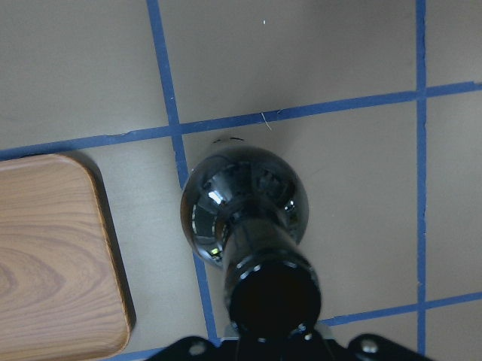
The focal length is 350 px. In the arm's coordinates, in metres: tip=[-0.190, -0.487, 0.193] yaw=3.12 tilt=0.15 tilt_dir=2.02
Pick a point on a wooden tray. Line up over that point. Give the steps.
Wooden tray: pixel (64, 312)
Going straight down, the gripper lands at: (242, 193)
Offset right in the image ≈ -0.188 m
Offset up in the image ≈ -0.125 m
Image right, in the arm's axes = (cos(yaw), sin(yaw)) = (cos(3.12), sin(3.12)) = (-1.000, 0.022)
Image up, in the arm's axes = (-sin(yaw), cos(yaw)) = (-0.022, -1.000)
Move = offset right × image right + offset up × image up = -0.188 × (-1.000, 0.022) + (-0.125) × (-0.022, -1.000) = (0.191, 0.121) m
Target = tip + move = (-0.190, -0.487) + (0.191, 0.121) = (0.001, -0.366) m
Length of the move = √(0.191² + 0.121²) = 0.226 m
Lined up to begin with (within 0.02 m)? 0.226 ≥ 0.02, so no
